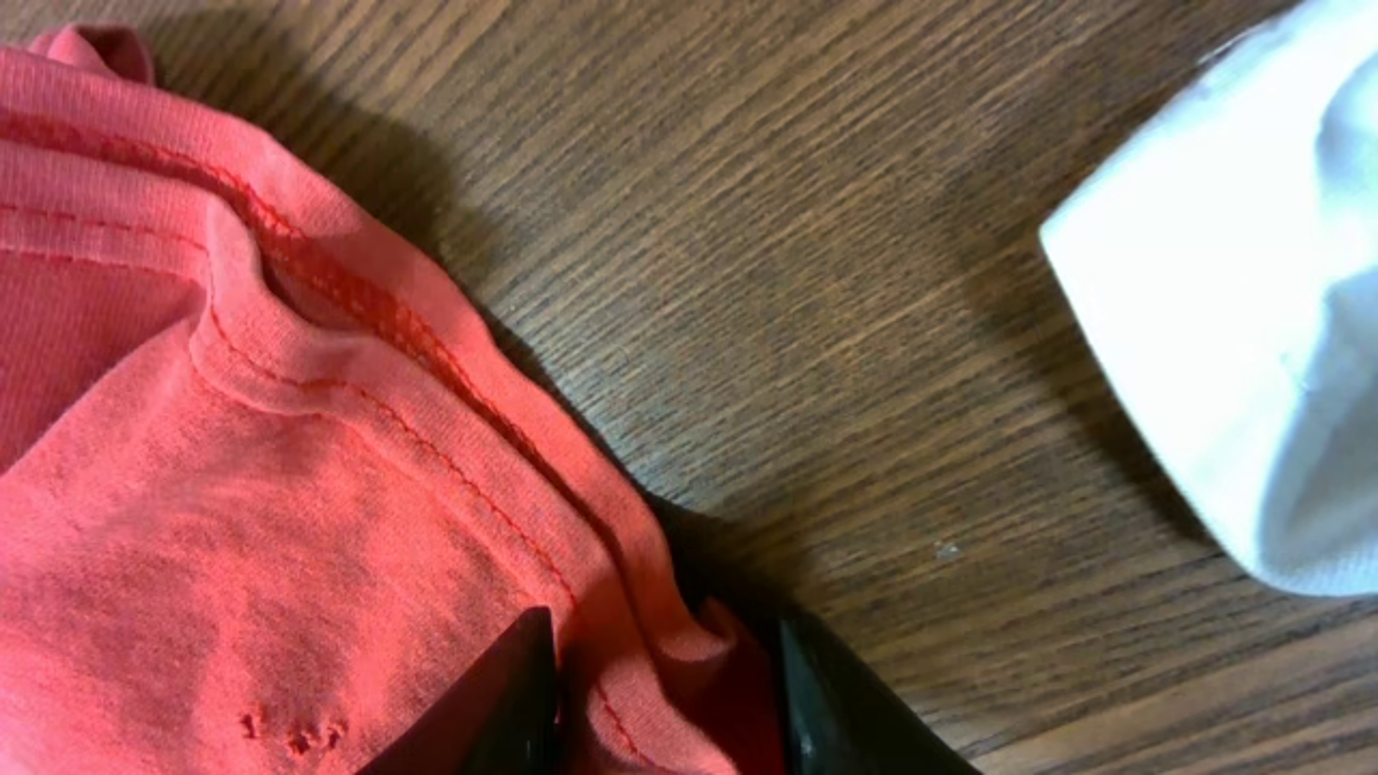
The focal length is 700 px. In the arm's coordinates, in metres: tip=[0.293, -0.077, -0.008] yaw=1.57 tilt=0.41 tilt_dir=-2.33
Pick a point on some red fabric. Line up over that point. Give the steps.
Red fabric: at (304, 491)
Spot straight below the gripper: (681, 641)
Error right in the image ≈ -0.058 m
Error up in the image ≈ 0.017 m
Image right, in the arm's axes = (cos(yaw), sin(yaw)) = (cos(1.57), sin(1.57)) = (0.001, 1.000)
Image up, in the arm's axes = (-sin(yaw), cos(yaw)) = (-1.000, 0.001)
Move = error right · image right + error up · image up = -0.058 · (0.001, 1.000) + 0.017 · (-1.000, 0.001) = (-0.017, -0.058) m
Target = tip + move = (0.293, -0.077) + (-0.017, -0.058) = (0.276, -0.135) m
Distance to move = √((-0.017)² + (-0.058)²) = 0.060 m
Lined up to begin with (within 0.02 m)? 0.060 ≥ 0.02, so no
